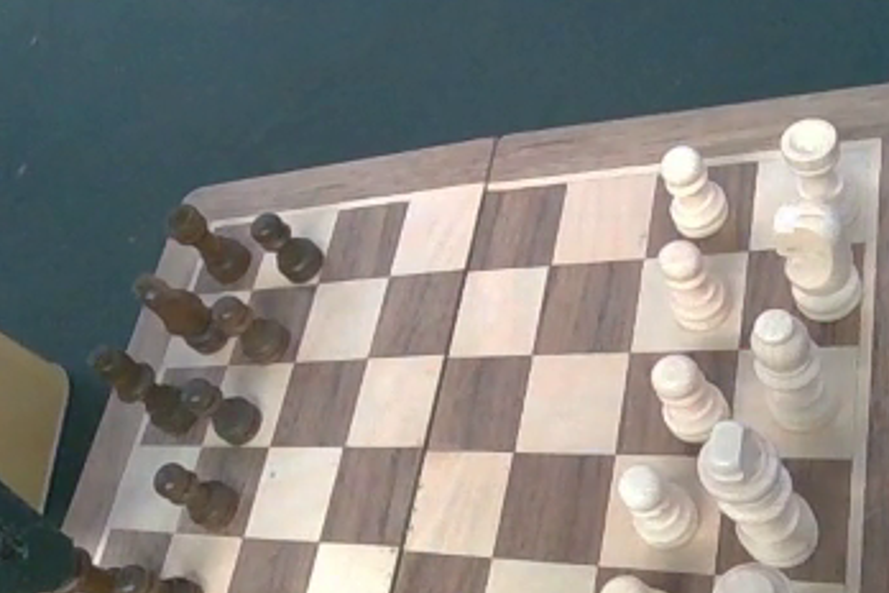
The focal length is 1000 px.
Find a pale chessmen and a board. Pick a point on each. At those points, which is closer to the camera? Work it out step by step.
Pale chessmen: pixel (744, 474), depth ≈ 19.4 cm
Board: pixel (425, 538), depth ≈ 27.9 cm
Depths: 19.4 < 27.9
Answer: pale chessmen
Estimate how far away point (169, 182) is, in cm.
45.8
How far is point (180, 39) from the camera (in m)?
0.514
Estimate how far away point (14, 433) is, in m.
0.390
